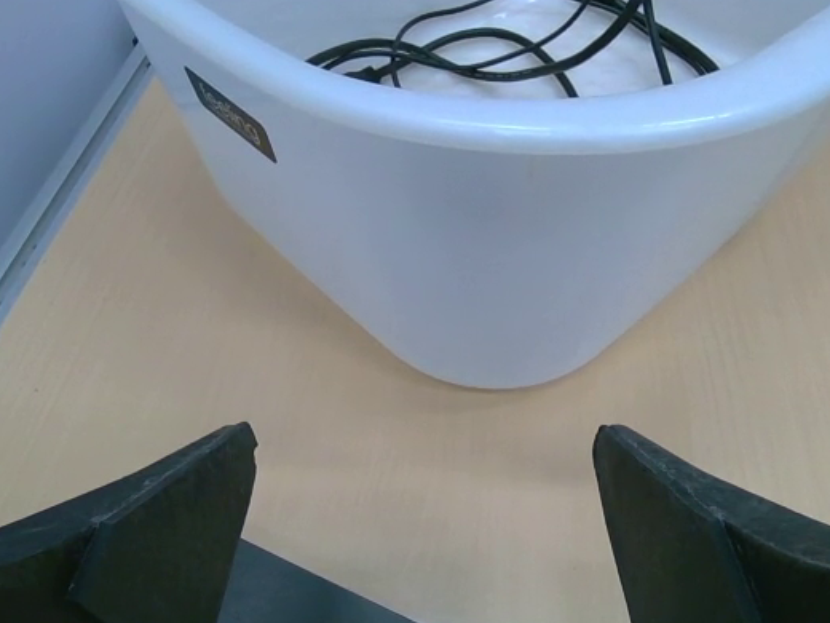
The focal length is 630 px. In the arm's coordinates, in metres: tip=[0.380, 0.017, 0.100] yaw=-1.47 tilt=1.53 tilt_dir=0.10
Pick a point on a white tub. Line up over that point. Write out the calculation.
White tub: at (497, 235)
Where the gripper would land: (437, 558)
Offset right in the picture ≈ 0.019 m
Offset up in the picture ≈ 0.046 m
Picture right, in the arm's axes = (cos(yaw), sin(yaw)) = (cos(-1.47), sin(-1.47)) = (0.101, -0.995)
Picture up, in the arm's axes = (-sin(yaw), cos(yaw)) = (0.995, 0.101)
Move = offset right * picture right + offset up * picture up = 0.019 * (0.101, -0.995) + 0.046 * (0.995, 0.101) = (0.048, -0.014) m
New position = tip + move = (0.380, 0.017) + (0.048, -0.014) = (0.428, 0.003) m
Distance to move = sqrt(0.048^2 + (-0.014)^2) = 0.050 m
Lined up before the move (within 0.02 m)? 0.050 >= 0.02, so no
